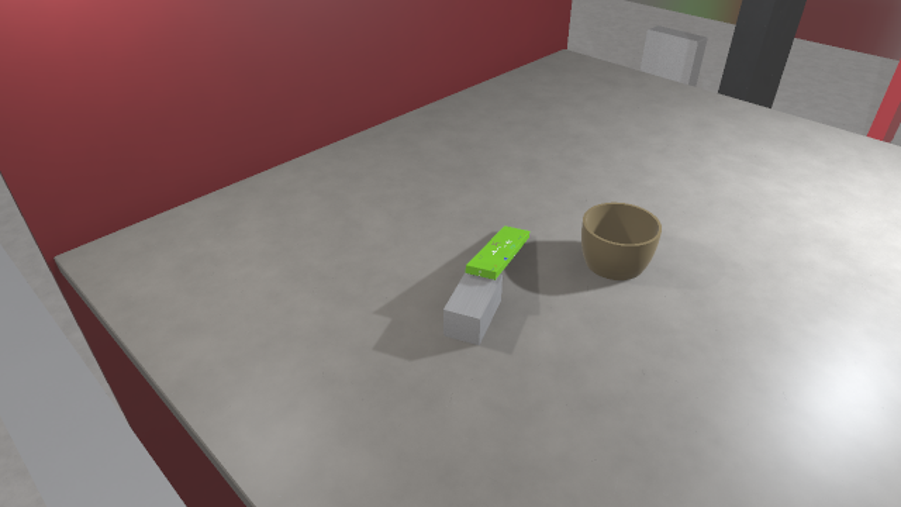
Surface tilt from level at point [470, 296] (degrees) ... 0
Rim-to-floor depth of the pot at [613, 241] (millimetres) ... 65
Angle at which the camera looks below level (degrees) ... 37
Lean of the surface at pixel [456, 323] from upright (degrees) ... 0
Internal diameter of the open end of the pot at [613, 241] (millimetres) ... 101
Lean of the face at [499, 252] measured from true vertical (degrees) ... 74
